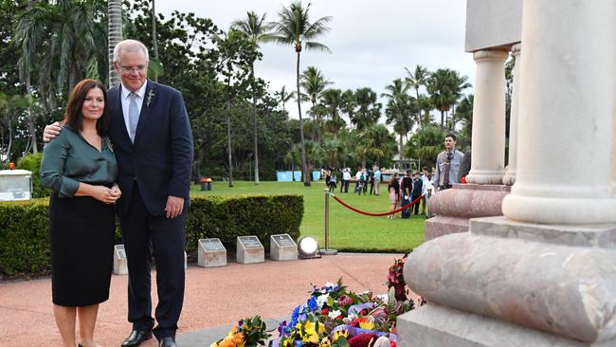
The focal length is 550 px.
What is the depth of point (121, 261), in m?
7.113
